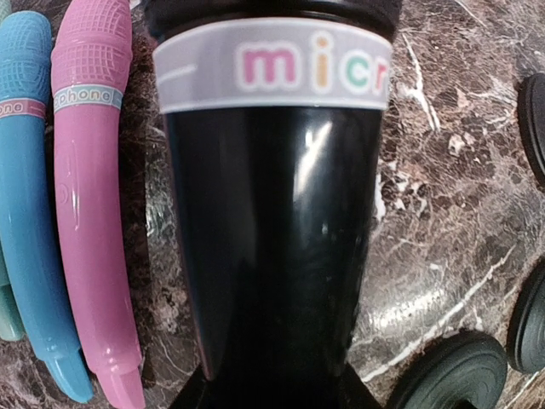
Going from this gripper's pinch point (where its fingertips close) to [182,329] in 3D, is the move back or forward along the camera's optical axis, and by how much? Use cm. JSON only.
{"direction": "forward", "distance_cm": 5.6}

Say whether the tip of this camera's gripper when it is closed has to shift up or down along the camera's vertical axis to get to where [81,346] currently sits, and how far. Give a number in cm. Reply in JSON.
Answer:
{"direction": "down", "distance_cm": 2.4}

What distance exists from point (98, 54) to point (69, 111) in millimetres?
30

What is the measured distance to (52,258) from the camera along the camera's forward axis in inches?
4.80

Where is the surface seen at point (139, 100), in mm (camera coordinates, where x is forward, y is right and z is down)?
(148, -71, -60)

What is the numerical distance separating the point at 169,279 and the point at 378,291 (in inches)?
4.66

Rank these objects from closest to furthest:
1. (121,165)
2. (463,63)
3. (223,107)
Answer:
(223,107)
(121,165)
(463,63)

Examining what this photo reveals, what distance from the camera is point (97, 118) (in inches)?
4.55

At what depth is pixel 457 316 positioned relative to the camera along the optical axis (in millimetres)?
163

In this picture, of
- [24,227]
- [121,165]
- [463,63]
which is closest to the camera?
[24,227]

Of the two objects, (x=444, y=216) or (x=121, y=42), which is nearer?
(x=121, y=42)

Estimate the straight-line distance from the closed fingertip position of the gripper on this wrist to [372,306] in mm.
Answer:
89

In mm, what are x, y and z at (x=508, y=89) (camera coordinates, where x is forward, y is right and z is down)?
(171, 203, -97)

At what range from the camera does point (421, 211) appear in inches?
6.33

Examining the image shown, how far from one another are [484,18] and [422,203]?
193 millimetres

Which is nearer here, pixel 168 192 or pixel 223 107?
pixel 223 107

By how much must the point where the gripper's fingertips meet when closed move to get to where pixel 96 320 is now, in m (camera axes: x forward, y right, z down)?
(0.024, -0.083, 0.001)

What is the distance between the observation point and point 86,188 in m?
0.117

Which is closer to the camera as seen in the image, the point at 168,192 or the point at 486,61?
the point at 168,192

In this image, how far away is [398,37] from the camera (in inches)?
6.37

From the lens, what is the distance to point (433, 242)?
161mm

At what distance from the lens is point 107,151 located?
122 mm

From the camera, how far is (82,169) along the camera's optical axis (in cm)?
11.5

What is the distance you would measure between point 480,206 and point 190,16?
0.679ft

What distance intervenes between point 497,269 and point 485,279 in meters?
0.015

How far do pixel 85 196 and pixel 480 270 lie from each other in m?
0.245

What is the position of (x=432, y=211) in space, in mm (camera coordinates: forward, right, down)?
(161, 104, 4)
